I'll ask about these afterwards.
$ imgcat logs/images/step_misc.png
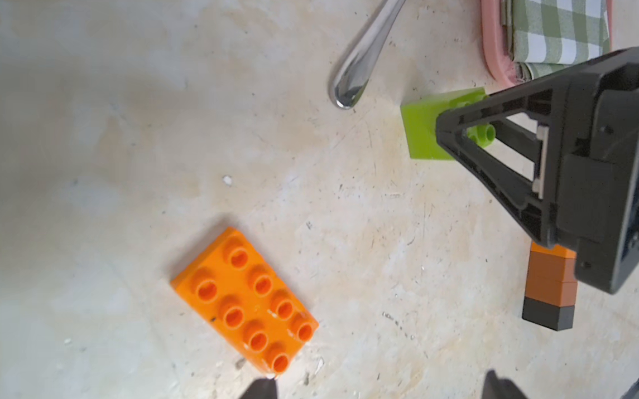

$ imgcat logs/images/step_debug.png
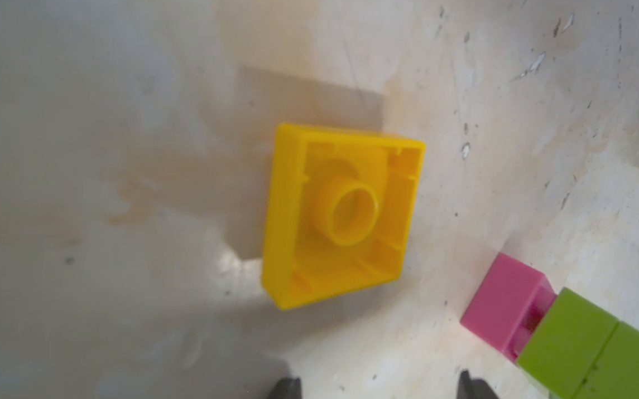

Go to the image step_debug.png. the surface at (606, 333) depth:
4.3 inches
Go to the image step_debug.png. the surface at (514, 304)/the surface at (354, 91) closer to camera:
The surface at (354, 91)
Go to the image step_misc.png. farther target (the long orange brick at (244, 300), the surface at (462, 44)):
The surface at (462, 44)
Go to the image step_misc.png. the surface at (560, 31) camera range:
10.9 inches
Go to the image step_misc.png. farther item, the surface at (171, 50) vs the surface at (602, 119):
The surface at (171, 50)
